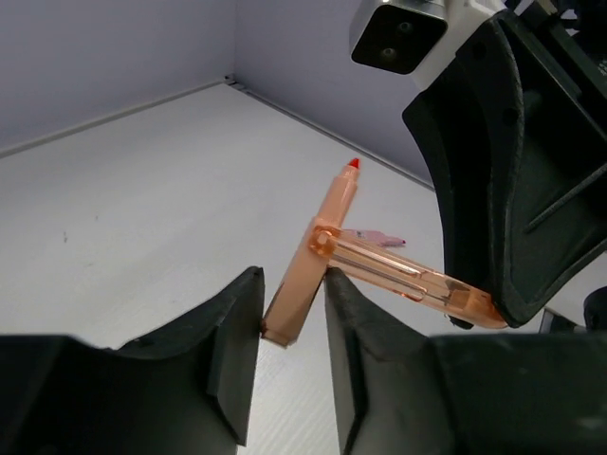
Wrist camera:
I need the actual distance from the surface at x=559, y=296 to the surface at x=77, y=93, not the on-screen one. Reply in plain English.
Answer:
Straight-line distance, the surface at x=559, y=296 to the surface at x=77, y=93: 775 millimetres.
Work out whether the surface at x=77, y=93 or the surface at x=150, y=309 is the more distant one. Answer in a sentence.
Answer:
Out of the surface at x=77, y=93 and the surface at x=150, y=309, the one further from the camera is the surface at x=77, y=93.
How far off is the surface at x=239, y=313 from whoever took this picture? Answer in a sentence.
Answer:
Along the camera's viewing axis, the surface at x=239, y=313 is 98 millimetres out.
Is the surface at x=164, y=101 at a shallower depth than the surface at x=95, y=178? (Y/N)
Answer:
N
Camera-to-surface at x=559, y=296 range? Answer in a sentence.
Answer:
The camera is separated from the surface at x=559, y=296 by 493 millimetres.
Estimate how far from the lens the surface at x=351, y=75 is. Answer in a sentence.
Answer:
The range from the camera to the surface at x=351, y=75 is 681 millimetres.
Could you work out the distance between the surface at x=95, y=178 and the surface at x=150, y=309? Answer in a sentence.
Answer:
The 3D distance between the surface at x=95, y=178 and the surface at x=150, y=309 comes to 235 millimetres.
